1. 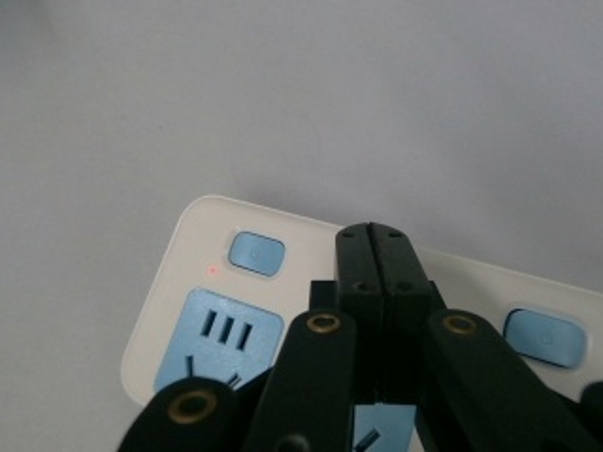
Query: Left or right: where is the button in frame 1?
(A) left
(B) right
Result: B
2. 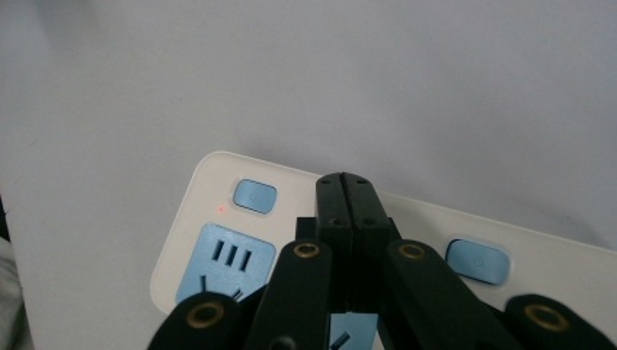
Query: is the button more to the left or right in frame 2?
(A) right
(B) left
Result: A
